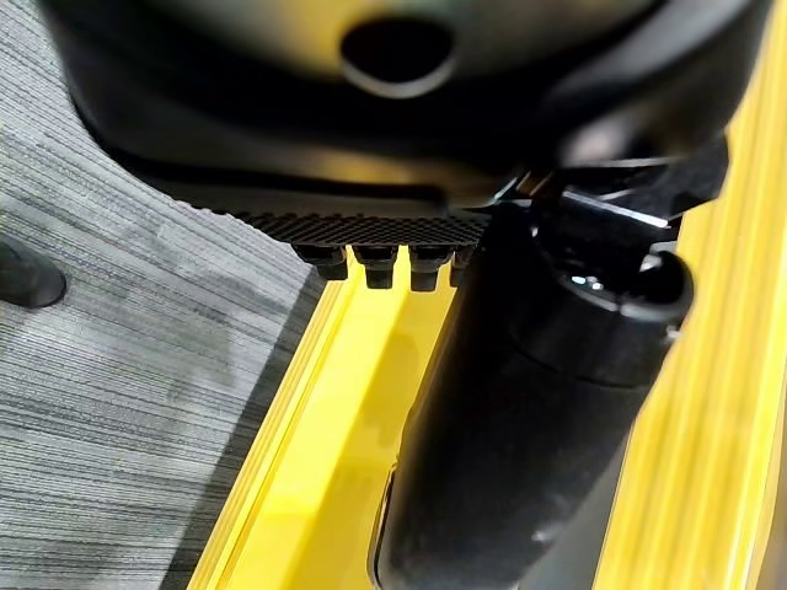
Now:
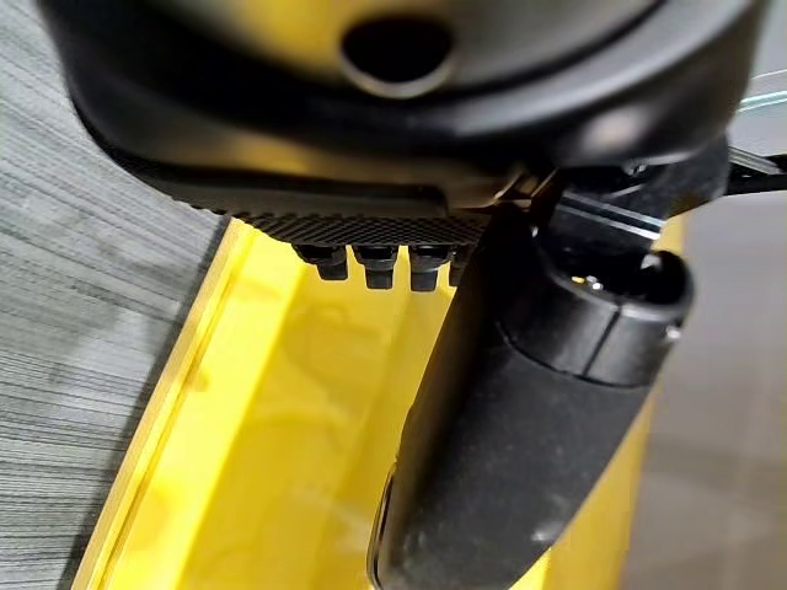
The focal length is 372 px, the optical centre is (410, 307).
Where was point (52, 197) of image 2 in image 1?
[182, 226]
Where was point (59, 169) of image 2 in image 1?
hidden
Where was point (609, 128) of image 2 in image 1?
on the gripper
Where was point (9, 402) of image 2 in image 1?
[131, 415]
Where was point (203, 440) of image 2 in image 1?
[307, 467]
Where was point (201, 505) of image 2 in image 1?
[301, 533]
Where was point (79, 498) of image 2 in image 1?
[181, 511]
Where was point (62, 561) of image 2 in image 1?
[160, 572]
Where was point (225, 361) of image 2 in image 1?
[331, 389]
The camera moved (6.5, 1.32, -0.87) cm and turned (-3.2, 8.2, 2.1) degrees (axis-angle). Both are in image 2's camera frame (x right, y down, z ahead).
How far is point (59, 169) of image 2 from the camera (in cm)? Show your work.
Match in image 1: hidden, so can't triangulate
Estimated depth: about 47.5 cm
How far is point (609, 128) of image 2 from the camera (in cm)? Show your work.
Match in image 1: it moves with the camera, so can't triangulate
Estimated depth: about 4.9 cm
